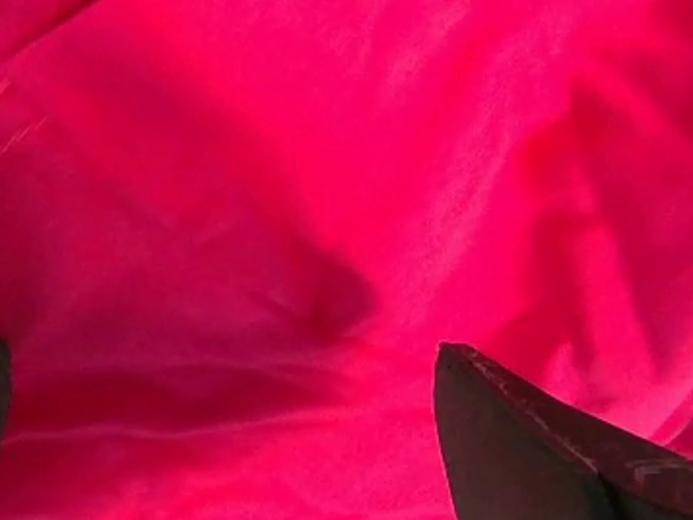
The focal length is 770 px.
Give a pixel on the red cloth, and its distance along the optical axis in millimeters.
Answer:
(377, 169), 158 millimeters

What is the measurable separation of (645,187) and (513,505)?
7.6 centimetres

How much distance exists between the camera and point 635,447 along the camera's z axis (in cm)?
9.6

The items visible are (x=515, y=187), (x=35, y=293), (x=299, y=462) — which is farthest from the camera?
(x=299, y=462)

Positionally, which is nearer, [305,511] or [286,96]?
[286,96]

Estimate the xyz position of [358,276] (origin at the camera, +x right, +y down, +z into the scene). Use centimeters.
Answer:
(0.2, 0.4, 16.7)

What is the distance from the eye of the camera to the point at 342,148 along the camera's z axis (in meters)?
0.153

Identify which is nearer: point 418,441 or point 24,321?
point 24,321

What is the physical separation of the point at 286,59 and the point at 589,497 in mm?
88

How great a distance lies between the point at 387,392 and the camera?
19.2cm

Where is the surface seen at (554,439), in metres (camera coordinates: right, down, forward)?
(0.025, 0.022, 0.097)

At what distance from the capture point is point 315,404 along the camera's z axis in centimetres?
18.4

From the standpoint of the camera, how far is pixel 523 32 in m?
0.151

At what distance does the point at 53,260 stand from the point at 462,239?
0.087 metres

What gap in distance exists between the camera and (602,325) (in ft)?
0.544

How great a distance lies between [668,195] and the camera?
0.153 m

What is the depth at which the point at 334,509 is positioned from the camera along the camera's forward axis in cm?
21.0

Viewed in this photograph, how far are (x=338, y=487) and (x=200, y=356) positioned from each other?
6.4cm
